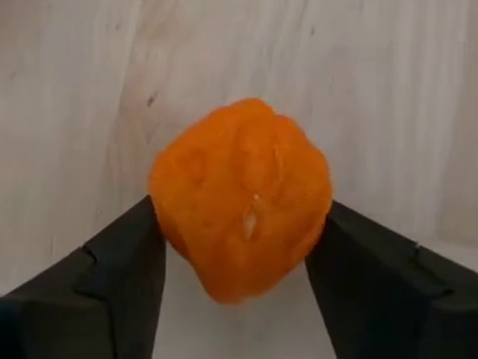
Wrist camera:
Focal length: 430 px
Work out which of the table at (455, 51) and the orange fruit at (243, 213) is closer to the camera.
The orange fruit is in front.

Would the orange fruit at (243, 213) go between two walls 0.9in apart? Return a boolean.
False

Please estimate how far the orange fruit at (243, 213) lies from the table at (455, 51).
About 8.8cm.

